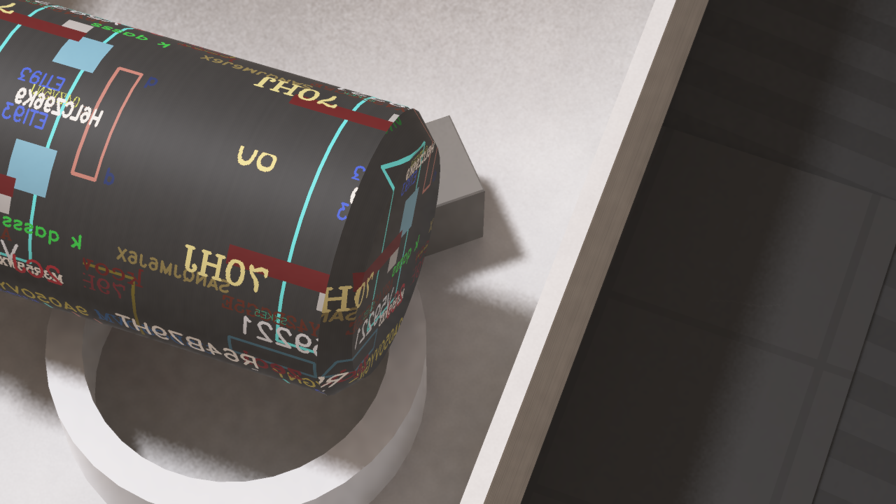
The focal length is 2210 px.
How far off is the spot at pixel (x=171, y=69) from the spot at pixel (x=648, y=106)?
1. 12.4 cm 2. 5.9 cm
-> 1. 12.4 cm
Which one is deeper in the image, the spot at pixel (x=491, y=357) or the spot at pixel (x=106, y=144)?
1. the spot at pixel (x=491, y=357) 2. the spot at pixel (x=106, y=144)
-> 1. the spot at pixel (x=491, y=357)
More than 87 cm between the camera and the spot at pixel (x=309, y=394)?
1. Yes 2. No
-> 2. No
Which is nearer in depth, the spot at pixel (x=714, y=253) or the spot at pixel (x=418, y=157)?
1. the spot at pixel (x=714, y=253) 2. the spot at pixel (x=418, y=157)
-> 2. the spot at pixel (x=418, y=157)
